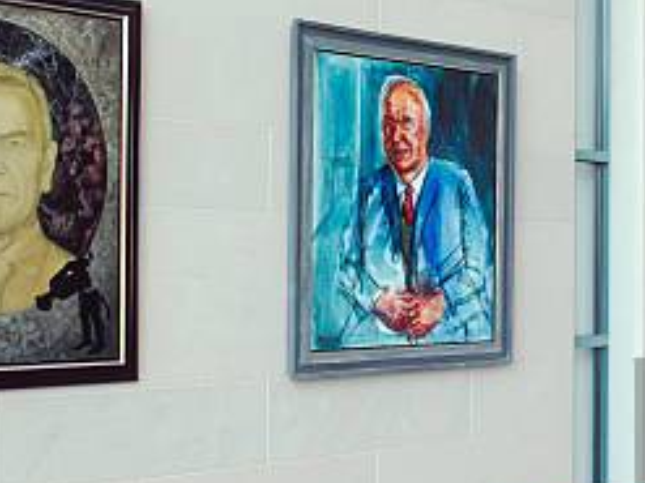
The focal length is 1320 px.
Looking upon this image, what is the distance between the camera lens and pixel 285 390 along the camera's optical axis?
13.7 ft

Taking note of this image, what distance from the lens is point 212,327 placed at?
3.98m

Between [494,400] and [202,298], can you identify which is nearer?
[202,298]

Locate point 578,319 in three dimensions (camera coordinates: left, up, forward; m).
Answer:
(-1.03, -0.32, 5.25)

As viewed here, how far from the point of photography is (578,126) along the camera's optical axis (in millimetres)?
5211

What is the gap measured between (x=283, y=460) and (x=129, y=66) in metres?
1.30

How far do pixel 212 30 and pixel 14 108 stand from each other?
678mm

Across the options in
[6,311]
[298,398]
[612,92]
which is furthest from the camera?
[612,92]

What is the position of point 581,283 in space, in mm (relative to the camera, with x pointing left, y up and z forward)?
(-1045, -169, 5260)

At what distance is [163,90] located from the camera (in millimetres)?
3860

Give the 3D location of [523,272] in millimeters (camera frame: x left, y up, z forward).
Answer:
(-744, -116, 4838)

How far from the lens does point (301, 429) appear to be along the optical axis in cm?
420

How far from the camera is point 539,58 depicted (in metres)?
4.88

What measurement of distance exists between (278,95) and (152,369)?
0.93 metres

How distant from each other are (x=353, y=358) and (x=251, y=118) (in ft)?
2.75

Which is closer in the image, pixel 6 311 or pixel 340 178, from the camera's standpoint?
pixel 6 311

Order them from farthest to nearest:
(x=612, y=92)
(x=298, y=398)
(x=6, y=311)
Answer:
1. (x=612, y=92)
2. (x=298, y=398)
3. (x=6, y=311)

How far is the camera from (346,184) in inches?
167

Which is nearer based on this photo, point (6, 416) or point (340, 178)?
point (6, 416)

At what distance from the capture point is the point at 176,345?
3904 millimetres

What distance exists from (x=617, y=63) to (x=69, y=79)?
2.49 m

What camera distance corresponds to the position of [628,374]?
5234mm

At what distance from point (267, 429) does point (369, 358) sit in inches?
16.5
